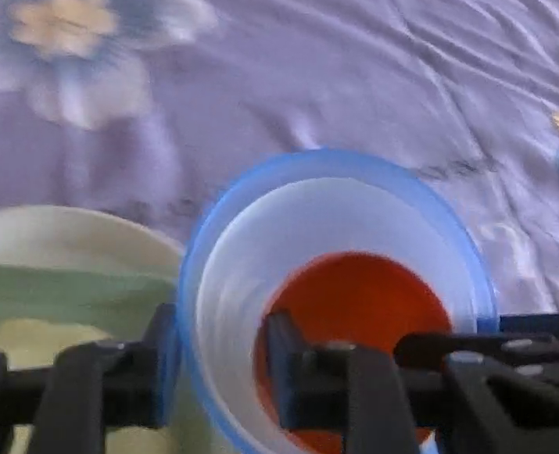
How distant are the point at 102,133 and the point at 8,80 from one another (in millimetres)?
68

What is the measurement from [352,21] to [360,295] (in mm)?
267

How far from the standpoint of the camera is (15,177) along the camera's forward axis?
0.265 meters

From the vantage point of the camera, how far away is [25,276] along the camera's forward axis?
0.226 meters

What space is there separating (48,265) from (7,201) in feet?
0.158

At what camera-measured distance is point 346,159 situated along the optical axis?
0.177 meters

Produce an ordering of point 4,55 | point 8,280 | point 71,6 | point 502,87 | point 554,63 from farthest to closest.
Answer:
point 554,63 > point 502,87 > point 71,6 > point 4,55 > point 8,280

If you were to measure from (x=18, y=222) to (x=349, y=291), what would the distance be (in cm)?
14.9

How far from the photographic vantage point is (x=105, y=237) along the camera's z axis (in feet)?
0.791

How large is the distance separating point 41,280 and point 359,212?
137 mm

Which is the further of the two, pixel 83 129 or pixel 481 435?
pixel 83 129

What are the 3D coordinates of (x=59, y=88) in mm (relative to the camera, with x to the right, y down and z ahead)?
(-121, -76, 298)

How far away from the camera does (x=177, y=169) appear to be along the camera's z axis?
0.287m

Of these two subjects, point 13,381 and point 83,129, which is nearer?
point 13,381

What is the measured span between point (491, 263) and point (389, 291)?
0.152 meters

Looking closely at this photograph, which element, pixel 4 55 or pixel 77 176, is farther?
pixel 4 55

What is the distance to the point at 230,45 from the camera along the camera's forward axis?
34.3cm

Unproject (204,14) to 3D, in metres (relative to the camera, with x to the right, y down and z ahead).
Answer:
(-0.047, -0.136, 0.353)

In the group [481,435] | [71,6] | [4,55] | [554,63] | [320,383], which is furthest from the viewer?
[554,63]

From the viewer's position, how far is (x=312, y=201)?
0.171 meters

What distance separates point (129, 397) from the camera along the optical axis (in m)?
0.100

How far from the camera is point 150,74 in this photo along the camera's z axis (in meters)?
0.318

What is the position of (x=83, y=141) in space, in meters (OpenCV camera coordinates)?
(-0.101, -0.043, 0.284)
